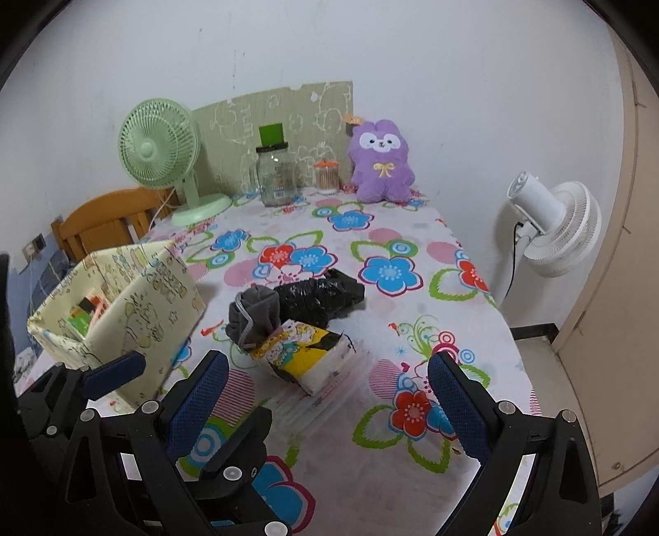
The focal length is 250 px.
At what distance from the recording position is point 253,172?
645 mm

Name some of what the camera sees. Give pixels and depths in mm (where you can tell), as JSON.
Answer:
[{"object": "wooden chair", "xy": [107, 222]}, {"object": "clear flat packet", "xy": [317, 396]}, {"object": "grey drawstring pouch", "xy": [255, 318], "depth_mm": 197}, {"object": "white floor fan", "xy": [552, 222]}, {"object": "crumpled black plastic bag", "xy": [323, 293], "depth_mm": 235}, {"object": "cartoon-print tissue pack", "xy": [303, 355], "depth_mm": 172}]

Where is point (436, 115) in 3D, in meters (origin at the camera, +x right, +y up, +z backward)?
(0.280, 0.429, -0.504)

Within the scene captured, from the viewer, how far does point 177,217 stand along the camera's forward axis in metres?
0.55

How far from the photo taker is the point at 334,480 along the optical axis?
13.6 cm

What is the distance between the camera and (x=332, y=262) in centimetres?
34.8

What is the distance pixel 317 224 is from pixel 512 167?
0.62 metres

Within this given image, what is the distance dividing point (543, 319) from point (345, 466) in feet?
4.29

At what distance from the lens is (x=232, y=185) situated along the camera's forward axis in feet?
2.19

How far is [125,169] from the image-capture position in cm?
42.0

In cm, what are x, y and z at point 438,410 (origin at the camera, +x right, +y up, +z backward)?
(8.8, -10.2, -16.9)

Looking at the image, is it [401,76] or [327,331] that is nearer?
[327,331]

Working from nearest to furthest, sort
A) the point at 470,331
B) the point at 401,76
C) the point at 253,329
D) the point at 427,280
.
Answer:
the point at 253,329 < the point at 470,331 < the point at 427,280 < the point at 401,76

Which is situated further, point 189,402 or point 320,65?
point 320,65

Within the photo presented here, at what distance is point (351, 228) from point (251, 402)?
1.057 feet

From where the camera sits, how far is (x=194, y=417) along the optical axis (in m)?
0.08

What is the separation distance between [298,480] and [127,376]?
13.8 cm

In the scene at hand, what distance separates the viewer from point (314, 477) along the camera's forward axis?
138 mm
